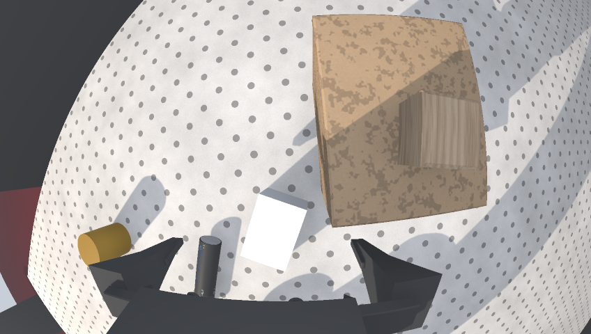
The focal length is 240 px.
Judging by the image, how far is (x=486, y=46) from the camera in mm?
165

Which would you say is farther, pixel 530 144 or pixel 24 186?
pixel 24 186

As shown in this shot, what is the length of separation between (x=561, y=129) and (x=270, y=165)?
33.7 centimetres

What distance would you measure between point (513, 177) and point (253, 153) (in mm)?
246

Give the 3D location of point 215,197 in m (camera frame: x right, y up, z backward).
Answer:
(-0.065, -0.024, -0.187)

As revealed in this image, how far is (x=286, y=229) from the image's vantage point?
15.2cm

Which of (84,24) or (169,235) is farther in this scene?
(84,24)

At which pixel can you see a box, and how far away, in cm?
(369, 115), 8.0 cm

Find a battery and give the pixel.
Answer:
(207, 266)

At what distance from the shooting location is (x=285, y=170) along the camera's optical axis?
183mm

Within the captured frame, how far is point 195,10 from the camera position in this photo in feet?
0.60

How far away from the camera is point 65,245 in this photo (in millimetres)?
206

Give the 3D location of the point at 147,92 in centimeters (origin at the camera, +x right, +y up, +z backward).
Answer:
(-13.7, 6.9, -18.8)

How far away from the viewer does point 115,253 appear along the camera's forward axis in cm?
17.1

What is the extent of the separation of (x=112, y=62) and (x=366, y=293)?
0.34 metres

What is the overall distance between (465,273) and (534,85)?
0.703 feet

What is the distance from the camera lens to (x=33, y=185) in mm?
371

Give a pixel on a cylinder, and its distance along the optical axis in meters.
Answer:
[104, 243], 0.159 meters

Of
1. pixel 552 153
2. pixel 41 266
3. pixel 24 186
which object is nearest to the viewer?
pixel 552 153

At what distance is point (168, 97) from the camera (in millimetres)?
187

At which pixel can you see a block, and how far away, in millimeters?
[274, 228], 152 millimeters
